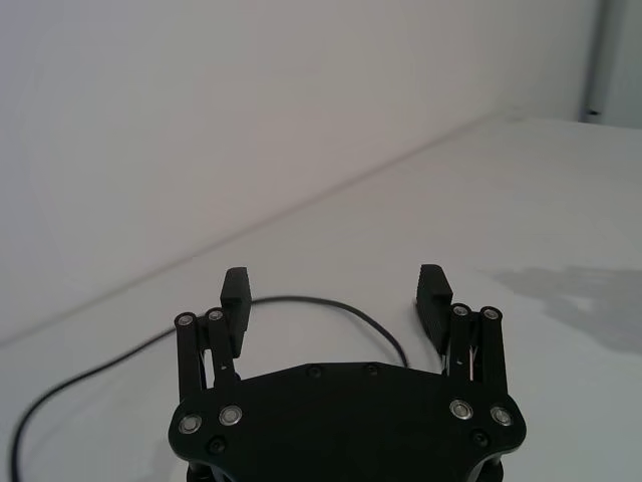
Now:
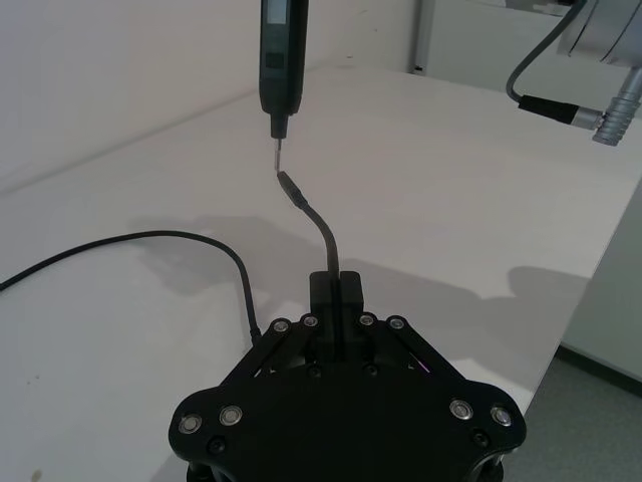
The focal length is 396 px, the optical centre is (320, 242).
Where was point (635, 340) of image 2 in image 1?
out of view
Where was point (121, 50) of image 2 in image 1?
[302, 123]
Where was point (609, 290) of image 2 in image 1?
out of view
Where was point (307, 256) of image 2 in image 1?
hidden
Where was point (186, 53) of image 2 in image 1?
[353, 119]
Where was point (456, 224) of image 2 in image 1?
out of view
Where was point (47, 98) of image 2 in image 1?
[245, 169]
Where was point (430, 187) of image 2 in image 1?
[634, 250]
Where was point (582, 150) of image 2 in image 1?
out of view
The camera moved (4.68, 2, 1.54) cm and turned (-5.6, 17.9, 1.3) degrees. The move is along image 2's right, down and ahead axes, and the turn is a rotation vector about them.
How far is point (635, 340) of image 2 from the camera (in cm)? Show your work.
Same point in image 1: out of view, so can't triangulate
Depth ≈ 81.2 cm
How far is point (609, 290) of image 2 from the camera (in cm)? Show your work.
Same point in image 1: out of view, so can't triangulate
Depth ≈ 80.2 cm
